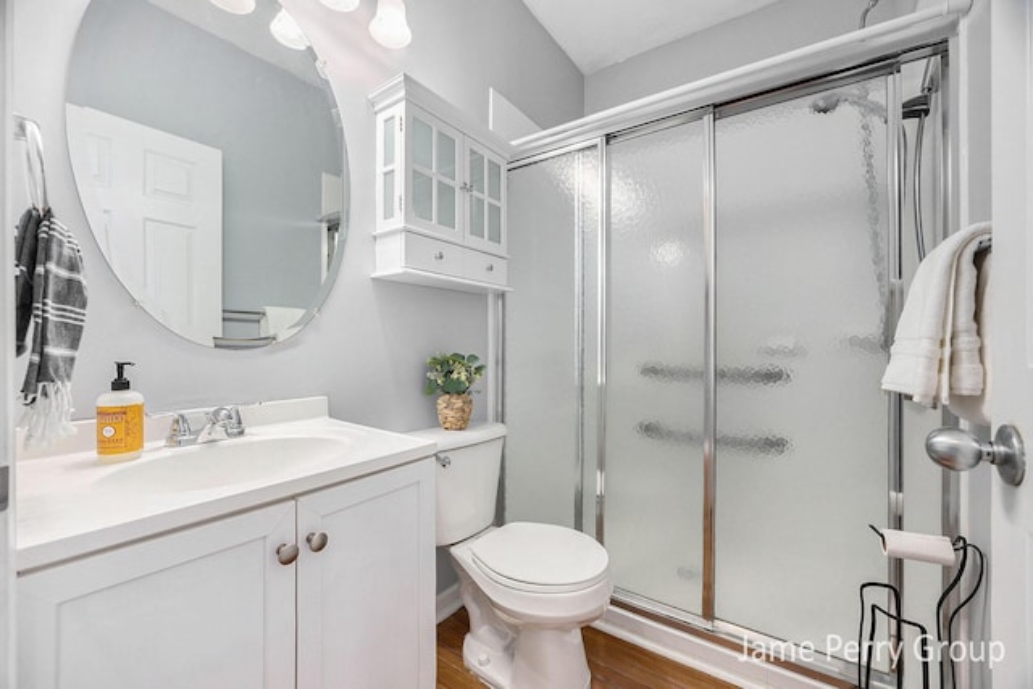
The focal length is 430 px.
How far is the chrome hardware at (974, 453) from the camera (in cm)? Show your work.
Endpoints: (925, 437), (1025, 463)
Actual span: about 11.7 cm
Span in pixels = sqrt((1025 - 925)^2 + (463 - 437)^2) = 103 px
Depth = focal length * actual span / span in pixels = 430 * 11.7 / 103 = 48.8 cm
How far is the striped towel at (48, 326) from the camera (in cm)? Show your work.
Endpoints: (50, 209), (48, 440)
Actual span: about 31.4 cm
Span in pixels = sqrt((50 - 48)^2 + (440 - 209)^2) = 231 px
Depth = focal length * actual span / span in pixels = 430 * 31.4 / 231 = 58.5 cm
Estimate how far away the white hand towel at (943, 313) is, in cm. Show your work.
Endpoints: (953, 233), (946, 405)
Actual span: about 31.1 cm
Span in pixels = sqrt((953 - 946)^2 + (405 - 233)^2) = 172 px
Depth = focal length * actual span / span in pixels = 430 * 31.1 / 172 = 77.8 cm
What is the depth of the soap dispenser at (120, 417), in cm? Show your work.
Endpoints: (119, 361), (119, 461)
Actual span: about 19.4 cm
Span in pixels = 461 - 361 = 100 px
Depth = focal length * actual span / span in pixels = 430 * 19.4 / 100 = 83.4 cm
